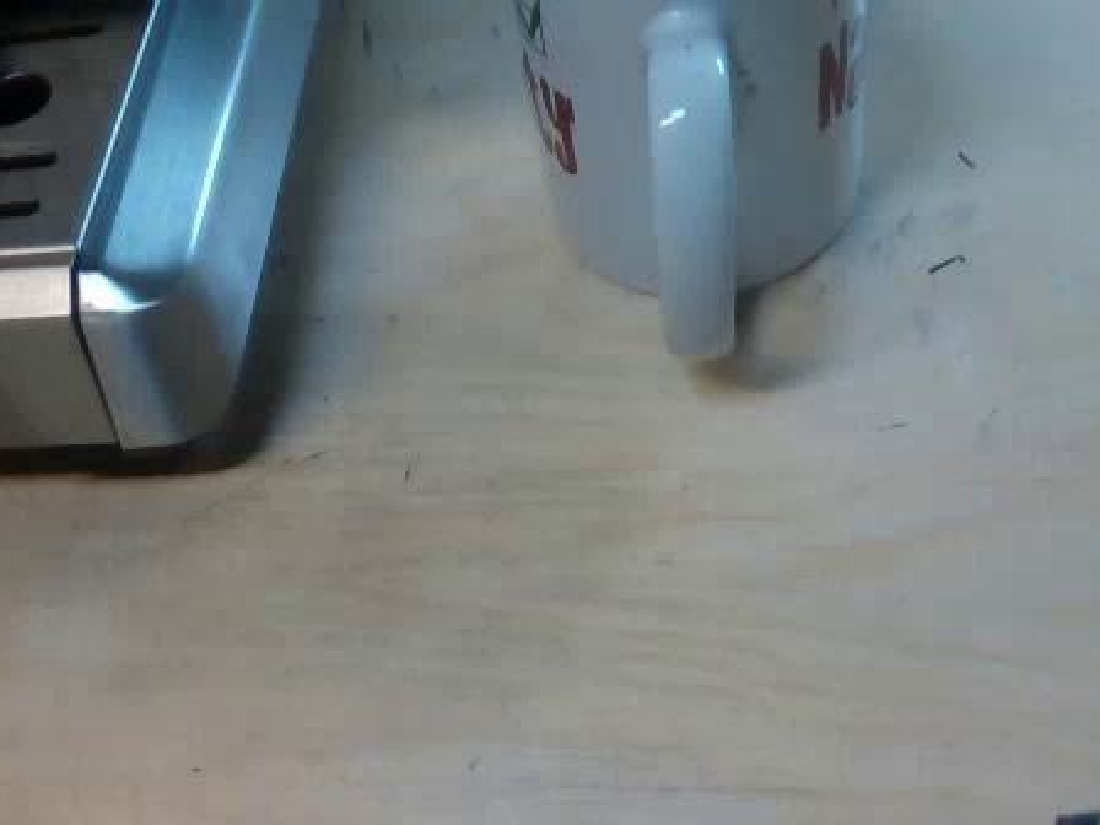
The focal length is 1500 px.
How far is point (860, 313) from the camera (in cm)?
36.5
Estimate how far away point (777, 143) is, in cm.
33.6
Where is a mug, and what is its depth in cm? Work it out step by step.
Position in the image: (602, 148)
Opposite edges: (548, 179), (863, 179)
Apparent size = 863 - 548 = 315 px
Real size ≈ 7.7 cm
Depth = focal length · real size / apparent size = 1500 · 7.7 / 315 = 36.7 cm
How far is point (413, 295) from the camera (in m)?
0.390
